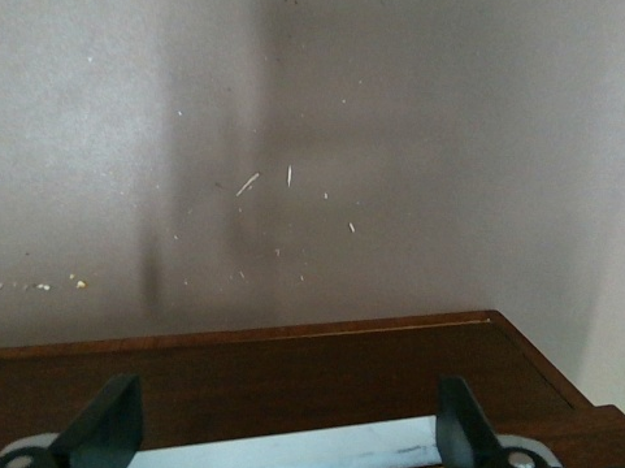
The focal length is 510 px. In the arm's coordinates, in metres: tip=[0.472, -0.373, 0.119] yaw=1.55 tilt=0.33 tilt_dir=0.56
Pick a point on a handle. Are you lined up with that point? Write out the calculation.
Handle: pixel (278, 462)
Going straight down, the gripper lands at: (259, 238)
Gap right in the image ~ -0.004 m
Gap up in the image ~ -0.028 m
Image right, in the arm's axes = (cos(yaw), sin(yaw)) = (cos(1.55), sin(1.55)) = (0.021, 1.000)
Image up, in the arm's axes = (-sin(yaw), cos(yaw)) = (-1.000, 0.021)
Move = gap right * image right + gap up * image up = -0.004 * (0.021, 1.000) + (-0.028) * (-1.000, 0.021) = (0.028, -0.005) m
Target = tip + move = (0.472, -0.373) + (0.028, -0.005) = (0.500, -0.378) m
Length of the move = sqrt(0.028**2 + (-0.005)**2) = 0.028 m
Lined up (within 0.02 m)? 0.028 >= 0.02, so no
